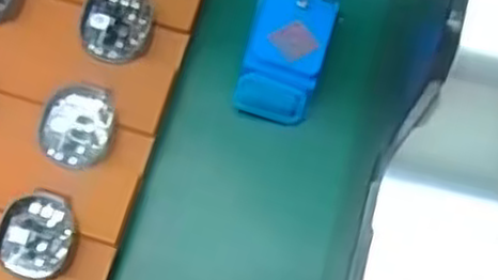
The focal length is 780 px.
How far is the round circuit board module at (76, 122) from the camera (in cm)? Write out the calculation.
Endpoints: (76, 85), (76, 170)
Actual span ≈ 2.9 cm
Span in pixels = 170 − 85 = 85 px
Depth = focal length × actual span ÷ span in pixels = 780 × 2.9 ÷ 85 = 26.6 cm
